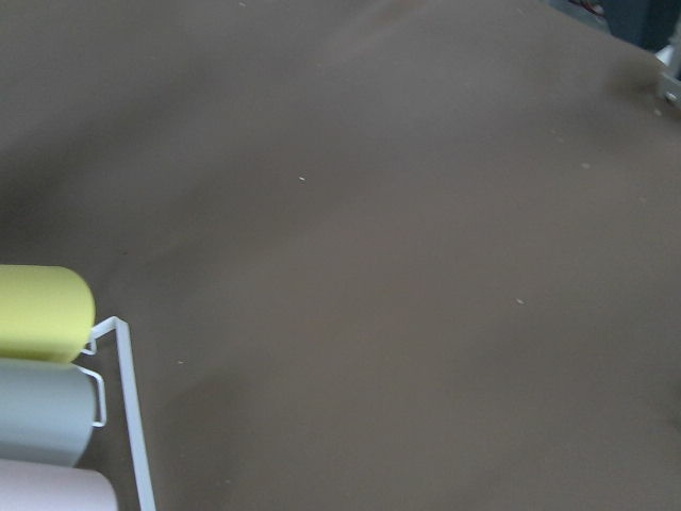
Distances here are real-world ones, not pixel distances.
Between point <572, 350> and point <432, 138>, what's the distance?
Somewhere around 8.5 inches.
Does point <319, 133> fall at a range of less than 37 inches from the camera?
Yes
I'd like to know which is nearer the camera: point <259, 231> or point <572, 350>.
Point <572, 350> is the nearer one.
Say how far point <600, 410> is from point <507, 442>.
~2.3 inches
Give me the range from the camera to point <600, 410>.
Looks like 11.4 inches.
